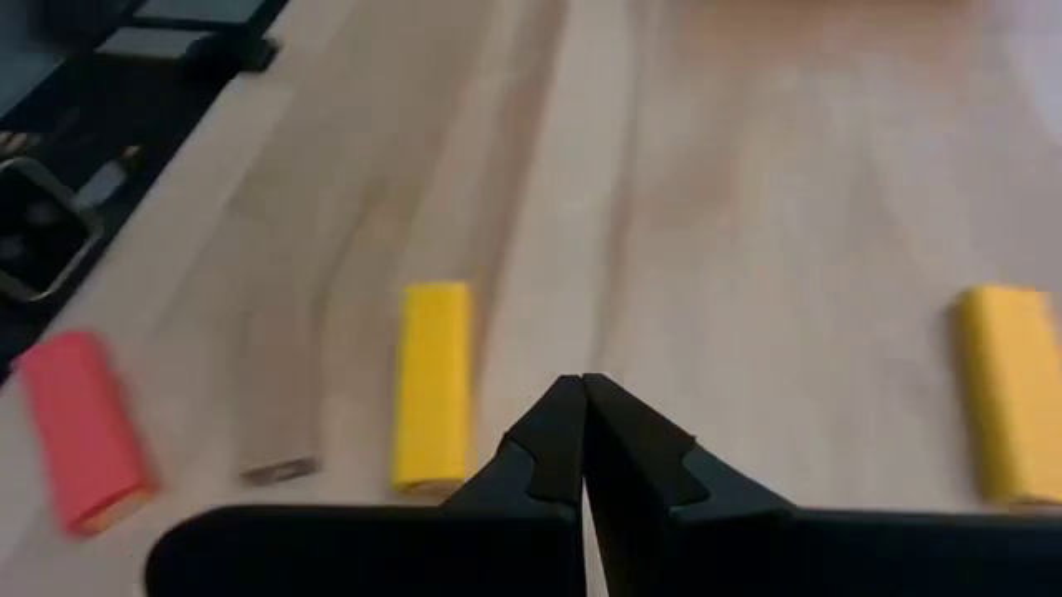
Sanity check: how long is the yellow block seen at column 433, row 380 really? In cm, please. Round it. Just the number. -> 7
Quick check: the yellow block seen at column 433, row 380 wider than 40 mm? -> no
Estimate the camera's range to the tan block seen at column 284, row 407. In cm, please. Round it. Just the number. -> 19
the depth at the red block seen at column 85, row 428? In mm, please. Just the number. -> 179
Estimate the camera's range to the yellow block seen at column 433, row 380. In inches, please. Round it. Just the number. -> 7
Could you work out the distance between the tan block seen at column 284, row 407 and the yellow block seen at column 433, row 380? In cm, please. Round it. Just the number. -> 5
